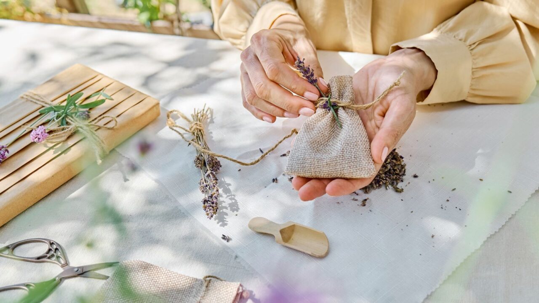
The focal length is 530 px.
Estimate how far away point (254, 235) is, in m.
0.575
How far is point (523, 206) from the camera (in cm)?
58.3
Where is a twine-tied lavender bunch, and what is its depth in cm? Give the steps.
Position in the image: (207, 155)
Edges: (175, 109), (218, 208)
Span in pixels = sqrt((218 - 175)^2 + (208 - 109)^2) = 108 px
True span ≈ 13.2 cm
Distance = focal length * true span / span in pixels = 530 * 13.2 / 108 = 64.8 cm
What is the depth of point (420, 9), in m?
0.710
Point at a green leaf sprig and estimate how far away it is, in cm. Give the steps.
Position in the image: (74, 107)
Edges: (40, 113), (110, 96)
Span in pixels = sqrt((110 - 40)^2 + (113 - 96)^2) = 72 px
True span ≈ 9.4 cm
Distance = focal length * true span / span in pixels = 530 * 9.4 / 72 = 69.2 cm
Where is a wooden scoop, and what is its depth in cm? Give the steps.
Position in the image: (294, 236)
Edges: (249, 221), (328, 248)
Span in pixels = sqrt((328 - 249)^2 + (248 - 221)^2) = 83 px
True span ≈ 8.8 cm
Distance = focal length * true span / span in pixels = 530 * 8.8 / 83 = 56.2 cm
